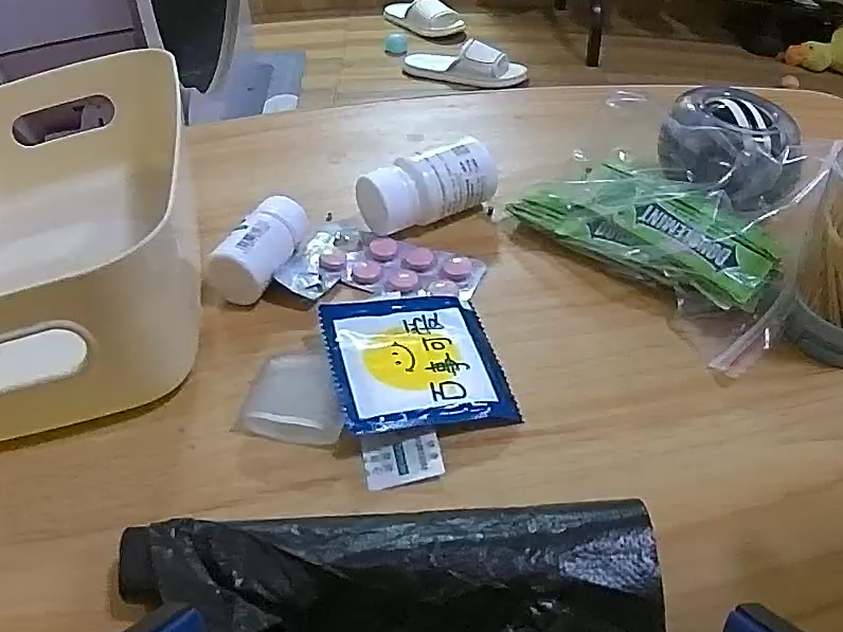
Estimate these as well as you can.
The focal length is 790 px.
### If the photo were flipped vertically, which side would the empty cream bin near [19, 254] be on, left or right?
left

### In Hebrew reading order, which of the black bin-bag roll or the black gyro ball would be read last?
the black bin-bag roll

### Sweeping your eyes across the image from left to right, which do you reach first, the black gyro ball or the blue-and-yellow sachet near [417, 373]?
the blue-and-yellow sachet

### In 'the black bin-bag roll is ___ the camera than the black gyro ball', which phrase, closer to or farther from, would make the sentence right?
closer to

